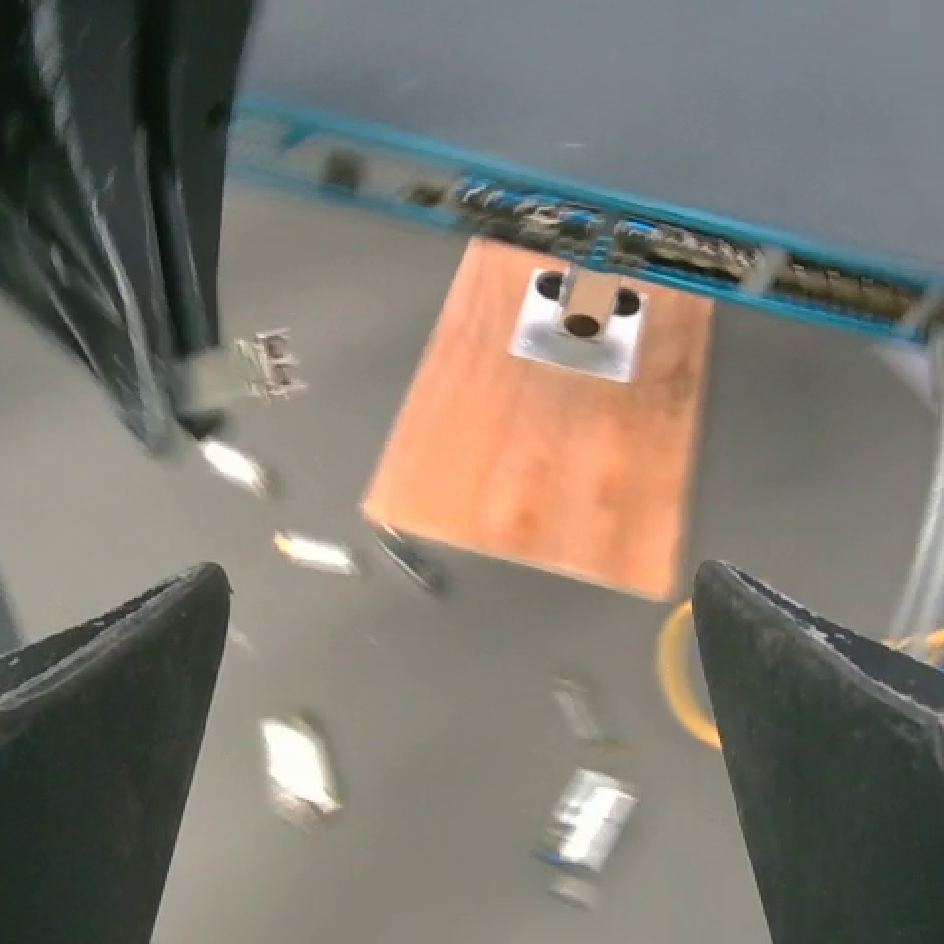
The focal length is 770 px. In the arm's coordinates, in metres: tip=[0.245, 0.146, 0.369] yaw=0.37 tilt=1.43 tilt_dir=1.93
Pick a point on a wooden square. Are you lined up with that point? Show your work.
Wooden square: at (547, 445)
Going straight down, the gripper lands at: (412, 832)
Offset right in the image ≈ 0.089 m
Offset up in the image ≈ 0.267 m
Image right, in the arm's axes = (cos(yaw), sin(yaw)) = (cos(0.37), sin(0.37)) = (0.932, 0.362)
Image up, in the arm's axes = (-sin(yaw), cos(yaw)) = (-0.362, 0.932)
Move = offset right * image right + offset up * image up = 0.089 * (0.932, 0.362) + 0.267 * (-0.362, 0.932) = (-0.014, 0.281) m
Goal = tip + move = (0.245, 0.146) + (-0.014, 0.281) = (0.231, 0.427) m
Distance to move = sqrt((-0.014)^2 + 0.281^2) = 0.281 m
Lined up (within 0.02 m)? 0.281 >= 0.02, so no
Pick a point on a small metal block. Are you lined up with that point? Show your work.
Small metal block: at (579, 313)
Going straight down, the gripper lands at: (412, 832)
Offset right in the image ≈ 0.104 m
Offset up in the image ≈ 0.338 m
Image right, in the arm's axes = (cos(yaw), sin(yaw)) = (cos(0.37), sin(0.37)) = (0.932, 0.362)
Image up, in the arm's axes = (-sin(yaw), cos(yaw)) = (-0.362, 0.932)
Move = offset right * image right + offset up * image up = 0.104 * (0.932, 0.362) + 0.338 * (-0.362, 0.932) = (-0.025, 0.353) m
Goal = tip + move = (0.245, 0.146) + (-0.025, 0.353) = (0.220, 0.499) m
Distance to move = sqrt((-0.025)^2 + 0.353^2) = 0.354 m
Lined up (within 0.02 m)? 0.354 >= 0.02, so no
